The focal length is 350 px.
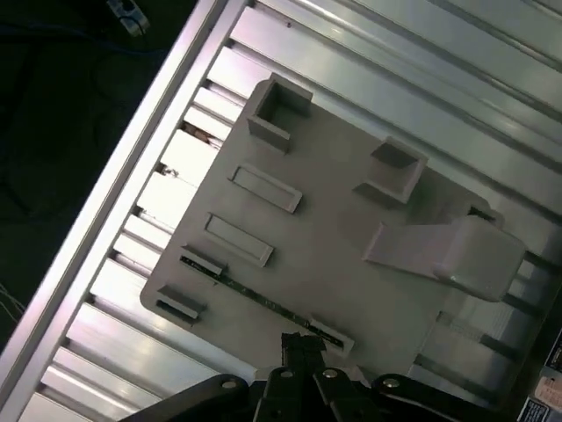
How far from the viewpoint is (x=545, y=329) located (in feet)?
0.88

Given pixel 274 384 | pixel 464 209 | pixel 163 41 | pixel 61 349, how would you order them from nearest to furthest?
pixel 274 384 → pixel 464 209 → pixel 61 349 → pixel 163 41

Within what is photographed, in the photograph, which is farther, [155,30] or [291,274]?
[155,30]

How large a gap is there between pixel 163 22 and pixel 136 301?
3.613ft

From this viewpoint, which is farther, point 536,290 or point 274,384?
point 536,290

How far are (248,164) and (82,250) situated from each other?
153mm

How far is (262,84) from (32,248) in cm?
110.1

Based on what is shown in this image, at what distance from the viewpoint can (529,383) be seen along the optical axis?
26.8 cm

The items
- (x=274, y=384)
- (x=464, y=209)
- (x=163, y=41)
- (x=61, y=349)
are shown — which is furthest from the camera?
(x=163, y=41)

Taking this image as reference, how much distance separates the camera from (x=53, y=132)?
42.45 inches

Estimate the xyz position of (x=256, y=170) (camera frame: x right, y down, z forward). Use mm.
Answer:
(-17, -35, 267)

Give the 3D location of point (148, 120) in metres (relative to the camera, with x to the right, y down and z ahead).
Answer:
(-0.108, -0.079, 0.285)

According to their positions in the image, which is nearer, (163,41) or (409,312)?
(409,312)

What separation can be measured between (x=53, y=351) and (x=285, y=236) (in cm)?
20.8

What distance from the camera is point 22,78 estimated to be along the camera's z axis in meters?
1.08

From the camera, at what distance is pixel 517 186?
0.29 meters

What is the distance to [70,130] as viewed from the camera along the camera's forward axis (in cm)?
107.9

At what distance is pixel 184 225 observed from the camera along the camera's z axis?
0.904 feet

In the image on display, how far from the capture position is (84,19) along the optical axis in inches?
42.83

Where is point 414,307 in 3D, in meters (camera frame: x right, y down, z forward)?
(0.108, 0.073, 0.279)

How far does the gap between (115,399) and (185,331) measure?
79 millimetres

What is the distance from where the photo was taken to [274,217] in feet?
0.91

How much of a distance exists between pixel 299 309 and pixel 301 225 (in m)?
0.07
